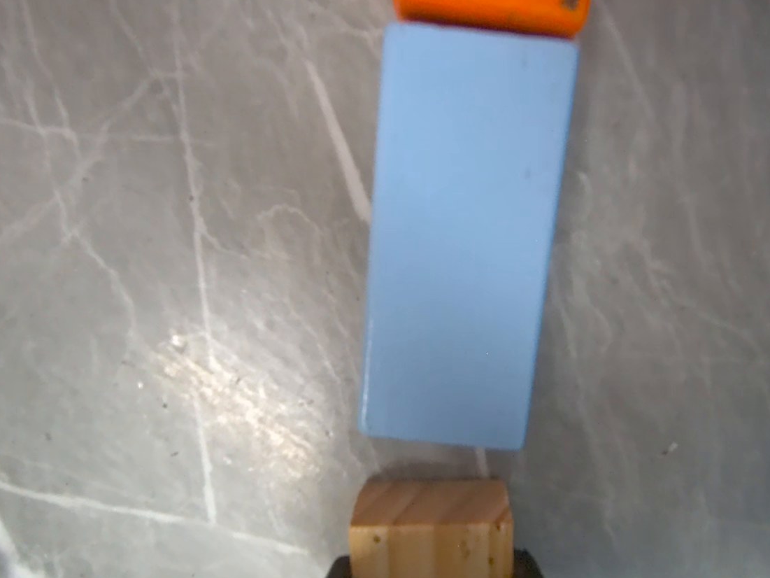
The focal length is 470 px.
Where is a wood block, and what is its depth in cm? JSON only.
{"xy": [430, 528], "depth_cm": 8.4}
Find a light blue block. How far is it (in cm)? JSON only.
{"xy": [464, 230], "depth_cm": 7.3}
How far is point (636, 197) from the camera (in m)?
0.086
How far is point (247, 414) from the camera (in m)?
0.095
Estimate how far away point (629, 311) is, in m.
0.090
